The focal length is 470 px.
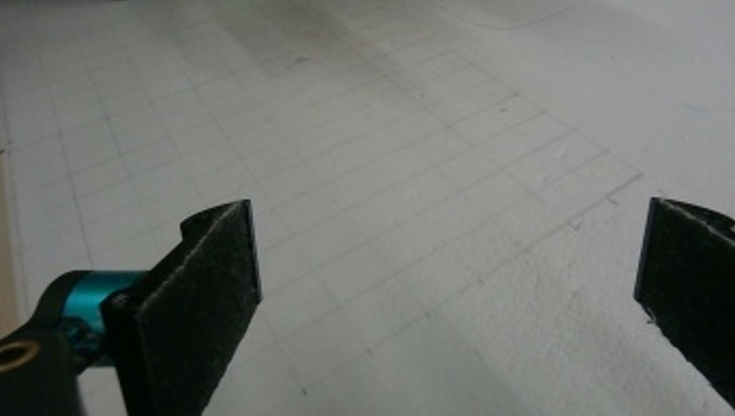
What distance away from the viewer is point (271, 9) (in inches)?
13.40

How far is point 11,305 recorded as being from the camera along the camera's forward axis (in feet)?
0.591

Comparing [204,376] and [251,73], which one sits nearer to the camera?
[204,376]

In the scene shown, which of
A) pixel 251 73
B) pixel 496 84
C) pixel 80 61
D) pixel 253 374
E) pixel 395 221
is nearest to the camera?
pixel 253 374

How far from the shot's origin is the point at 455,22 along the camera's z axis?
1.007 feet

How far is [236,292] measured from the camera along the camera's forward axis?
0.304 feet

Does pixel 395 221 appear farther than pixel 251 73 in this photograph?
No

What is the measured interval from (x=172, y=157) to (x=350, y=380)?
5.75 inches

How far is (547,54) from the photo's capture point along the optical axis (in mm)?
271

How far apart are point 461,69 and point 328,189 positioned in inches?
4.62

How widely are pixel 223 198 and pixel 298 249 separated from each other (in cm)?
4.8

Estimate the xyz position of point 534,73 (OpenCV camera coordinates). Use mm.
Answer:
(95, -76, 258)

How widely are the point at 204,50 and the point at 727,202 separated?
0.299m

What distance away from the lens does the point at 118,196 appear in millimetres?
216

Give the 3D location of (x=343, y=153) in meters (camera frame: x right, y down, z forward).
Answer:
(-0.011, -0.026, 0.224)

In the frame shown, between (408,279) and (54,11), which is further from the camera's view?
(54,11)

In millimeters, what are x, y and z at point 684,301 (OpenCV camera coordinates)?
(58, 17, 81)

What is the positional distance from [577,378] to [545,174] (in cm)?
9.3

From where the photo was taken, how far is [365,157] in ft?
0.725

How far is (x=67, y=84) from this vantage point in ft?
0.944

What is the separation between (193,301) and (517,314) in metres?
0.116

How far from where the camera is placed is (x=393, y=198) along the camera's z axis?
0.661ft

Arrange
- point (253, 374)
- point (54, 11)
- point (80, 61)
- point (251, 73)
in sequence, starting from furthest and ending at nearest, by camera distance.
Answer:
point (54, 11)
point (80, 61)
point (251, 73)
point (253, 374)
